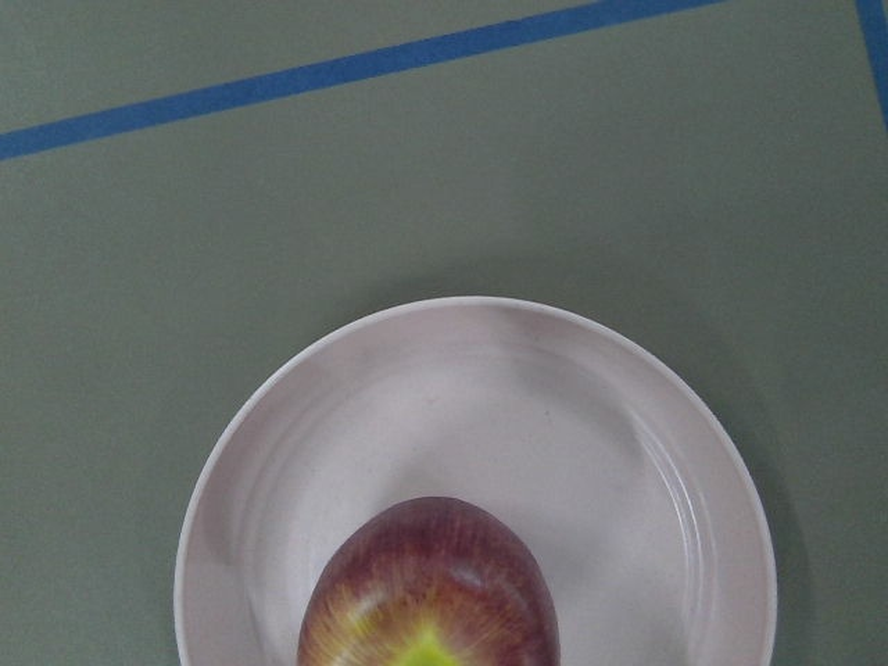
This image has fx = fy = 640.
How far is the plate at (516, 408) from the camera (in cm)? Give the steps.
Physical size ≈ 18.7 cm
Opposite edges: (199, 481), (751, 481)
Size in the image = 751 − 199 = 552 px
Depth = focal length × physical size ÷ size in the image = 640 × 18.7 ÷ 552 = 21.7 cm
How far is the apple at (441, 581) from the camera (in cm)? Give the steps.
Physical size ≈ 6.4 cm
Opposite edges: (319, 581), (543, 581)
Size in the image = 543 − 319 = 224 px
Depth = focal length × physical size ÷ size in the image = 640 × 6.4 ÷ 224 = 18.3 cm
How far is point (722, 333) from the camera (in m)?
0.242
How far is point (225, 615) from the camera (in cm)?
23.0
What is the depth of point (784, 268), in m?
0.242
